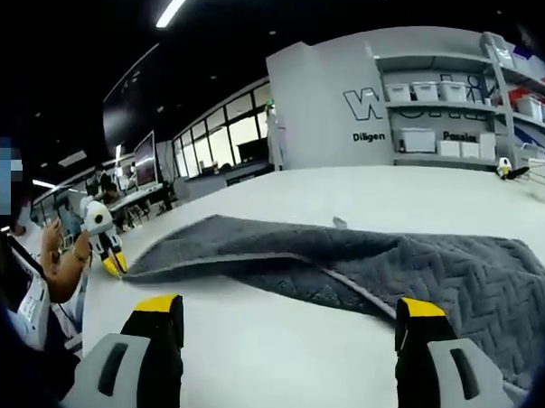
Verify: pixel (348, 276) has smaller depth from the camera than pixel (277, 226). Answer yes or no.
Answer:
yes
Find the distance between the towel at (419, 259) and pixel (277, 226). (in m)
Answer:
0.271
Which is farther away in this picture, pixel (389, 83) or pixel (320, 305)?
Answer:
pixel (389, 83)
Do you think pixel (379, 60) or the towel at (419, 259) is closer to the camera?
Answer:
towel at (419, 259)
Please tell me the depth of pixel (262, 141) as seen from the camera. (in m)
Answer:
3.883
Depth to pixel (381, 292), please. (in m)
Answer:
0.150
